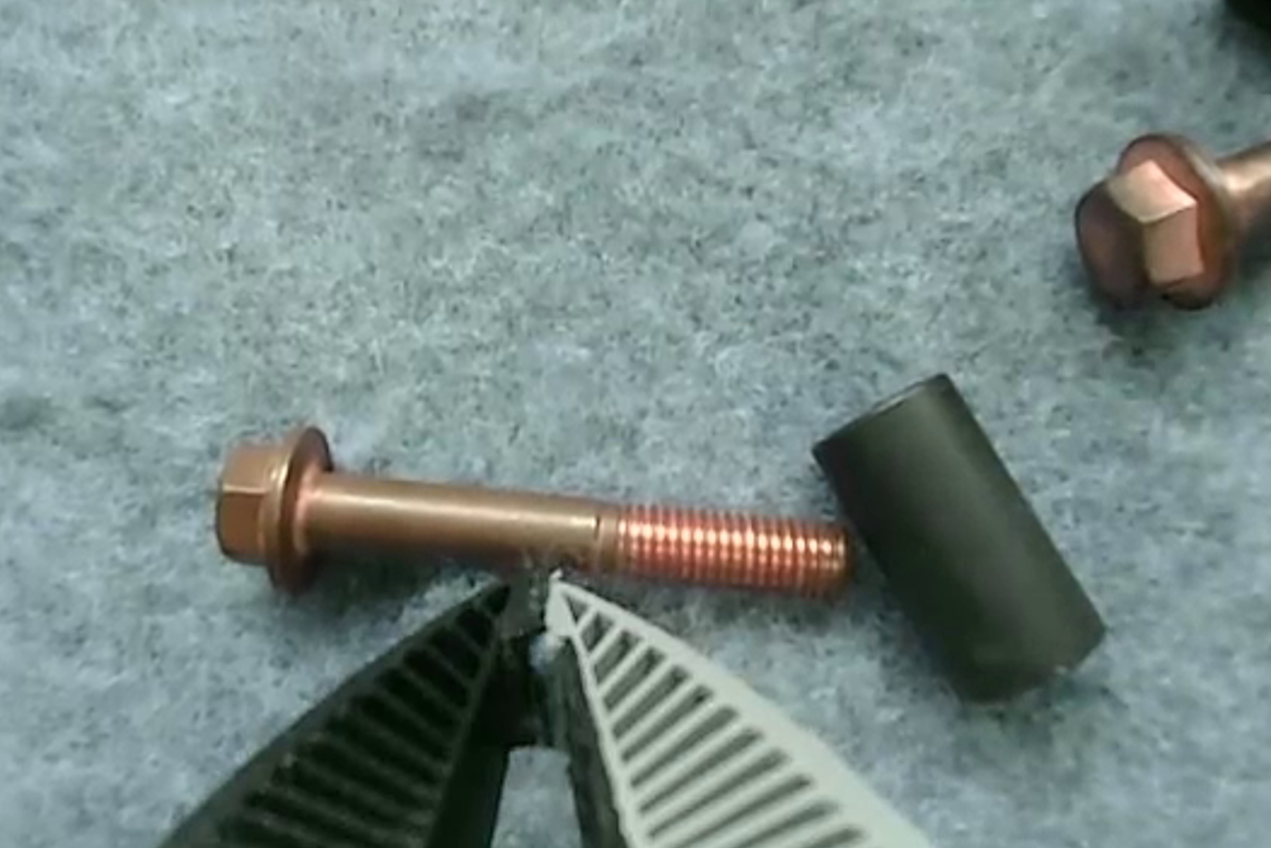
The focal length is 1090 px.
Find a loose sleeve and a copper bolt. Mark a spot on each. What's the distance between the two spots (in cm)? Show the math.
Loose sleeve: at (955, 535), depth ≈ 12.0 cm
Copper bolt: at (523, 525), depth ≈ 12.9 cm
Gap across the image ≈ 4.8 cm
Depth gap = 12.9 - 12.0 = 0.9 cm
Total distance = √(gap across the image² + depth gap²) = √(4.8² + 0.9²) = 4.9 cm
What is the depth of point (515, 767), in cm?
13.7
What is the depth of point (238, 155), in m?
0.148
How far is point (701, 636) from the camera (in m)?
0.136
